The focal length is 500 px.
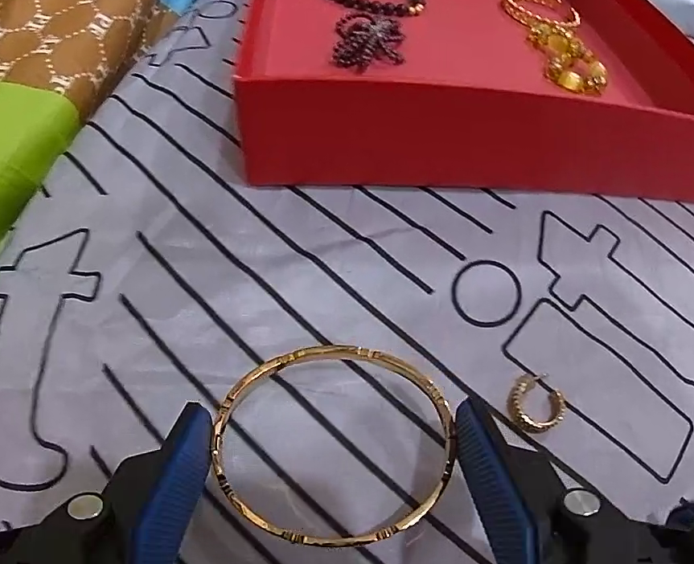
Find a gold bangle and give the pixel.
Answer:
[329, 447]

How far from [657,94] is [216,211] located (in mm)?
263

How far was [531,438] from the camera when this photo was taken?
13.6 centimetres

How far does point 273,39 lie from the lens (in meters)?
0.244

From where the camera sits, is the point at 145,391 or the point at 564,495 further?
the point at 145,391

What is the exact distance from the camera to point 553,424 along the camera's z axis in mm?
137

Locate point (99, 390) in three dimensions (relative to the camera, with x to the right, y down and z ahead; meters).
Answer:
(-0.074, 0.033, 0.133)

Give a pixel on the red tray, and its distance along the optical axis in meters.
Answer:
[490,142], 0.168 meters

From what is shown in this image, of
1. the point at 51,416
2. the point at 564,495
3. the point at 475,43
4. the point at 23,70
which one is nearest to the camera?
the point at 564,495

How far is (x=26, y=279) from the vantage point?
150mm

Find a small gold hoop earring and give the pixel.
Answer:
(535,403)

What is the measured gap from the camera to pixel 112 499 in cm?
7.7

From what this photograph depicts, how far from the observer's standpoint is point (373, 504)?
4.86 inches

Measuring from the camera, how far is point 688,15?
1.029ft

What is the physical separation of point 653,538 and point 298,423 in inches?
3.79

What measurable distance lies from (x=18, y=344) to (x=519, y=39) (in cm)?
30.9

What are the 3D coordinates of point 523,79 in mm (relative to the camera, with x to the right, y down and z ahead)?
(97, -110, 243)

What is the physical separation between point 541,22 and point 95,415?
32.8cm

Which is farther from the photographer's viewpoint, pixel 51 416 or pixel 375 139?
pixel 375 139

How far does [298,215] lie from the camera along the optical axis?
0.579ft
